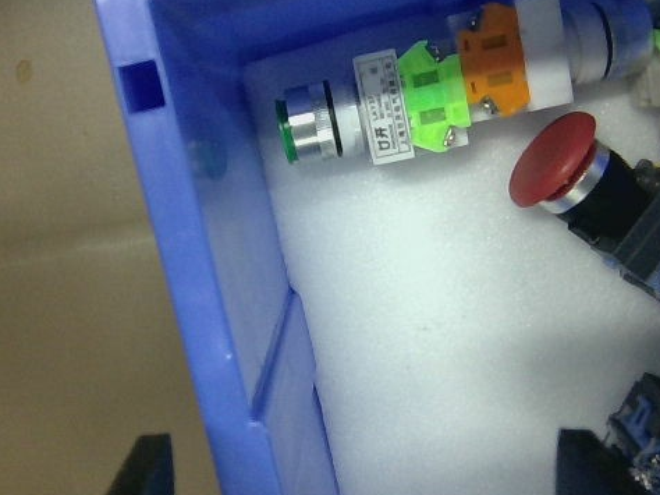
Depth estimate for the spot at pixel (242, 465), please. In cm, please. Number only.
15.8
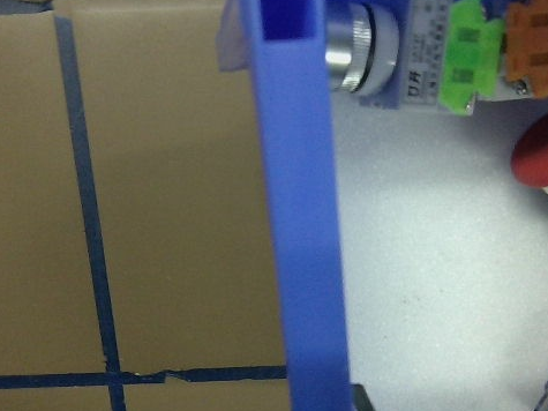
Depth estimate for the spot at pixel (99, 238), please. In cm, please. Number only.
34.9
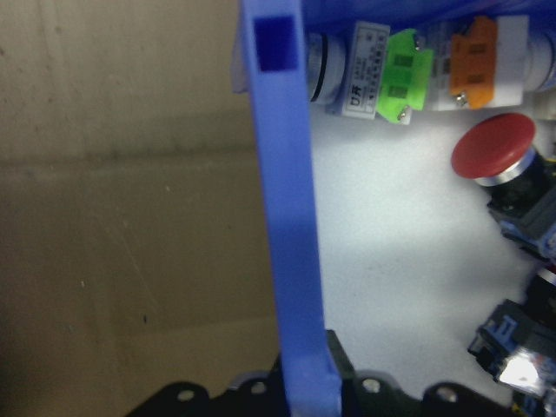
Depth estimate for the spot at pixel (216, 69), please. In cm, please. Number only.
28.2
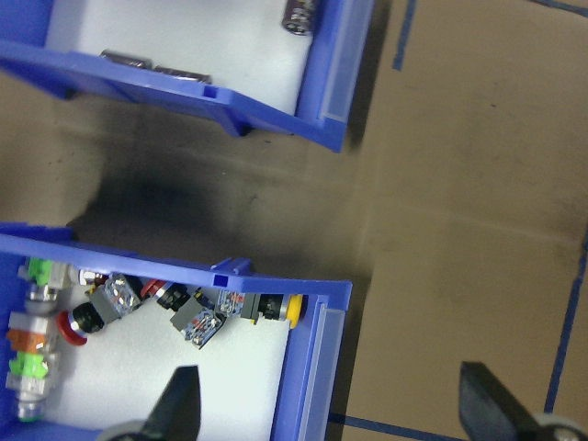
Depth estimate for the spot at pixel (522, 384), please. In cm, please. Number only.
44.0
